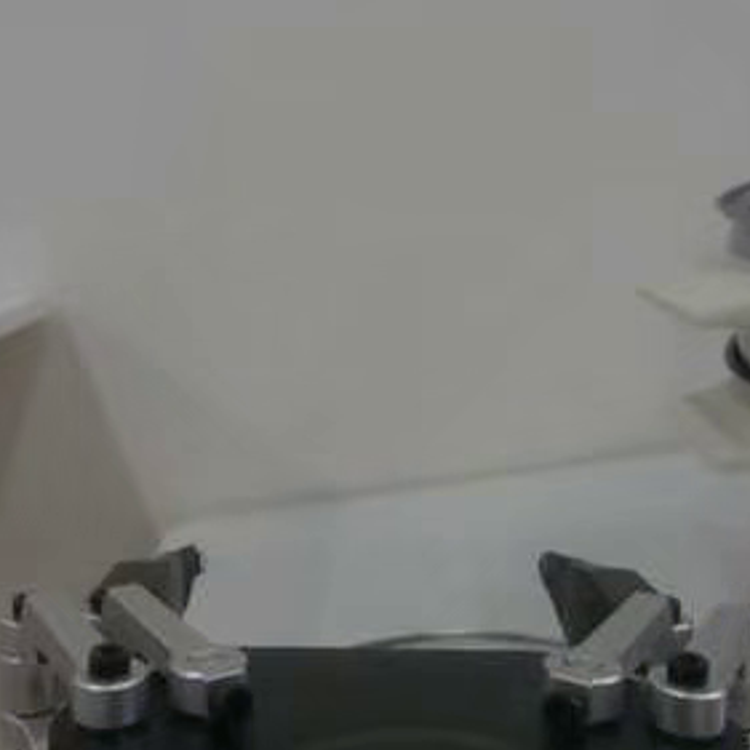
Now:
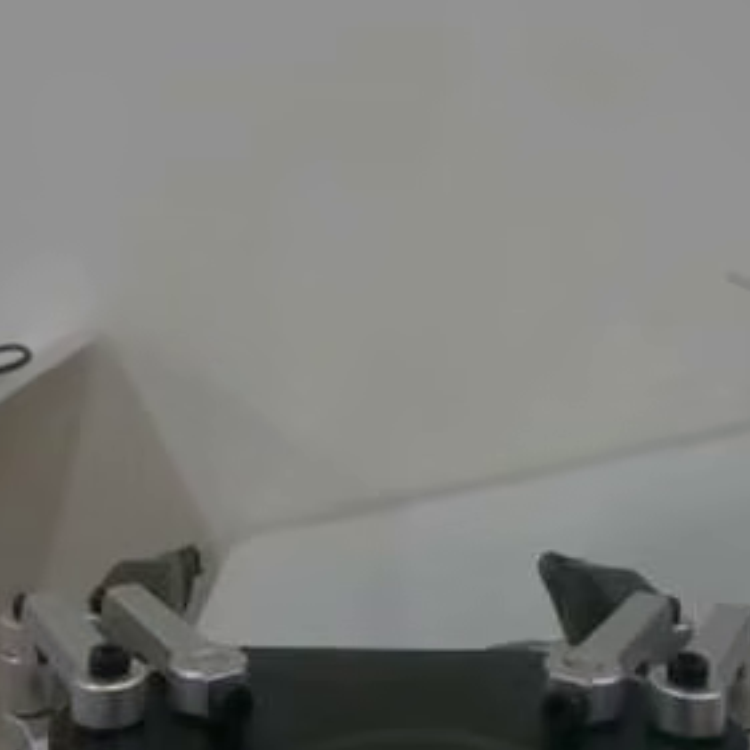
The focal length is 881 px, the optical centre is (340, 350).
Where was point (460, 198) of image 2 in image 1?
[414, 202]
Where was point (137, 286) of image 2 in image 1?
[93, 265]
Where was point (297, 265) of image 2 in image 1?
[251, 255]
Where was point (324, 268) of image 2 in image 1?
[277, 260]
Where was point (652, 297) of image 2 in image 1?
[593, 312]
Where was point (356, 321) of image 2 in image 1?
[305, 315]
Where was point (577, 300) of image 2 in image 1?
[521, 309]
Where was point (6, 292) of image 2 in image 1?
out of view
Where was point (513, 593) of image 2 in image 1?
[430, 588]
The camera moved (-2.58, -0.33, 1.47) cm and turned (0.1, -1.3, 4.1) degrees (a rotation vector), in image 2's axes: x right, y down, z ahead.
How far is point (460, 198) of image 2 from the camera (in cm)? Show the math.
Same point in image 1: (414, 202)
Lens distortion: small
With the camera's turn undone = (414, 202) rotated by (-0.1, 1.3, -4.1) degrees = (423, 198)
Disparity in x = 423 - 460 = -37 px
Pixels from centre = 423 - 340 = 83 px
Depth = (focal length * move right - pixels from centre * move ahead) / disparity = (881 * (-2.58) - 83 * 1.47) / (-37) = (-2272.98 - 122.01) / (-37) = -2394.99 / (-37) = 64.7 cm
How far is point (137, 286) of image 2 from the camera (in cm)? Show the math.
Same point in image 1: (93, 265)
Lens distortion: small
With the camera's turn undone = (93, 265) rotated by (-0.1, 1.3, -4.1) degrees = (109, 284)
Disparity in x = 109 - 137 = -28 px
Pixels from centre = 109 - 340 = -231 px
Depth = (focal length * move right - pixels from centre * move ahead) / disparity = (881 * (-2.58) - (-231) * 1.47) / (-28) = (-2272.98 - (-339.57)) / (-28) = -1933.41 / (-28) = 69.1 cm
